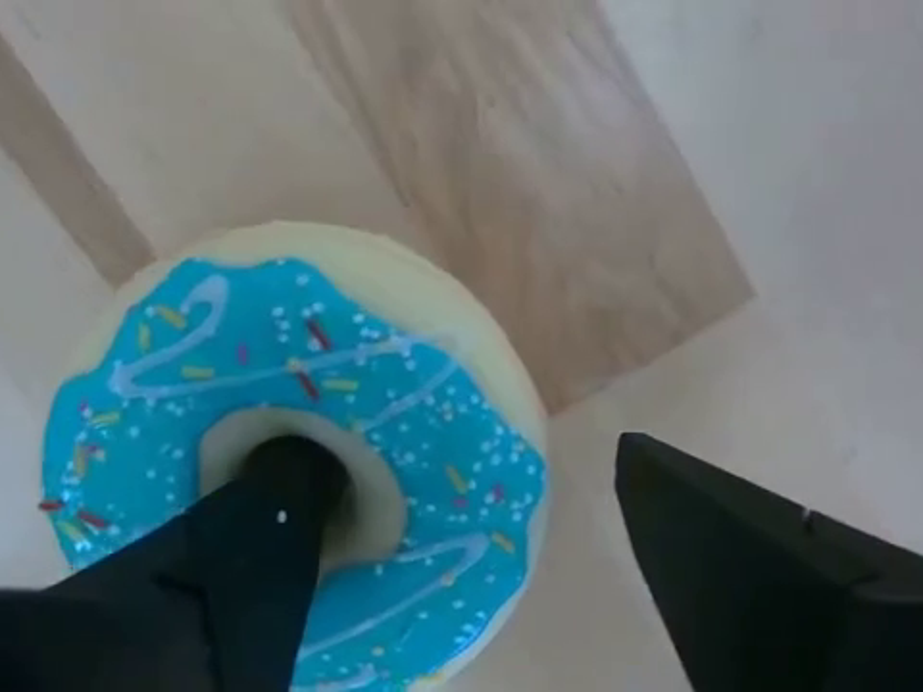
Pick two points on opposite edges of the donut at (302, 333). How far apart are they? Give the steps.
Actual size ≈ 7.5 cm
Edges: (94, 330), (534, 568)
Size in the image = sqrt((534 - 94)^2 + (568 - 330)^2) = 500 px
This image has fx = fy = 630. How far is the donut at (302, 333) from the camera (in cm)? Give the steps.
Distance from the camera = focal length * actual size / size in the image = 630 * 7.5 / 500 = 9.4 cm
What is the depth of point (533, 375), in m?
0.118
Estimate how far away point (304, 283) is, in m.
0.086
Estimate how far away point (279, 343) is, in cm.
8.7
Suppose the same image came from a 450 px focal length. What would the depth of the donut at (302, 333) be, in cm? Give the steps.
Distance from the camera = focal length * actual size / size in the image = 450 * 7.5 / 500 = 6.8 cm
